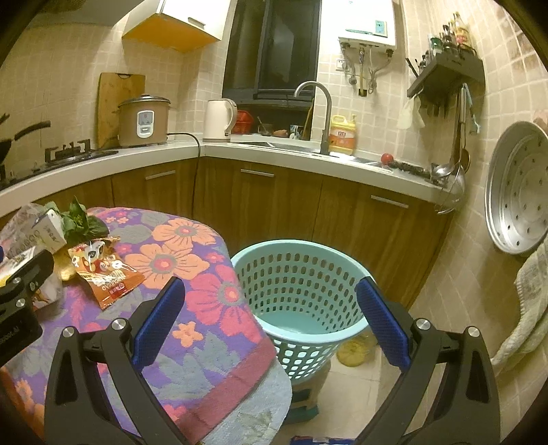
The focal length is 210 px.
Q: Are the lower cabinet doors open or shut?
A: The lower cabinet doors that can be seen are shut.
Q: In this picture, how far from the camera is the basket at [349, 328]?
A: roughly 243mm
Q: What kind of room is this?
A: It is a kitchen with tiled walls.
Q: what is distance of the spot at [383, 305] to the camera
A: roughly 81mm
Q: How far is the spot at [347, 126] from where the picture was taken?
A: roughly 1020mm
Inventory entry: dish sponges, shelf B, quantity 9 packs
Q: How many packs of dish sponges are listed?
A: 9 packs
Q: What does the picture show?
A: A kitchen with wooden cabinets and a pale counter, seen past black and blue gripper jaws, with a flower-patterned table and a pale green perforated basket in front.
